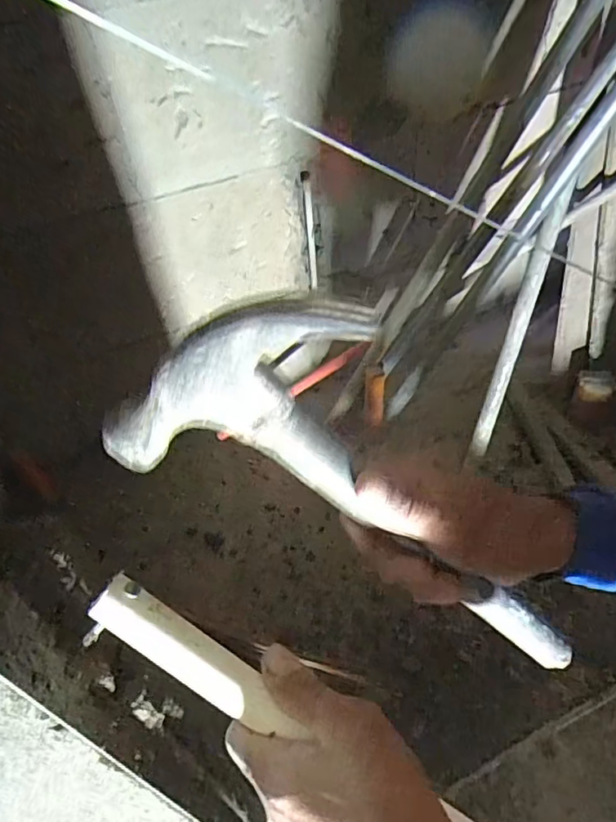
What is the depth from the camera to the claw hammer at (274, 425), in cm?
30.3
